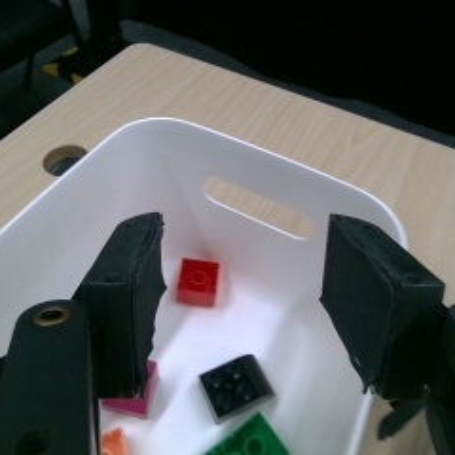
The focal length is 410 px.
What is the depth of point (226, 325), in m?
0.34
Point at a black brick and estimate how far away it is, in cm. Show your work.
Pixel: (236, 387)
Edges: (210, 399), (262, 372)
Apparent size = √((262 - 210)² + (399 - 372)²) = 59 px
Physical size ≈ 4.1 cm
Distance from the camera = focal length × physical size / apparent size = 410 × 4.1 / 59 = 28.5 cm
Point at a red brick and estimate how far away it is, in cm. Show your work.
Pixel: (198, 281)
Edges: (195, 306), (201, 259)
Apparent size = √((201 - 195)² + (306 - 259)²) = 47 px
Physical size ≈ 3.9 cm
Distance from the camera = focal length × physical size / apparent size = 410 × 3.9 / 47 = 34.0 cm
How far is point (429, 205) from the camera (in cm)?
42.4
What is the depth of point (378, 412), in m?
0.30
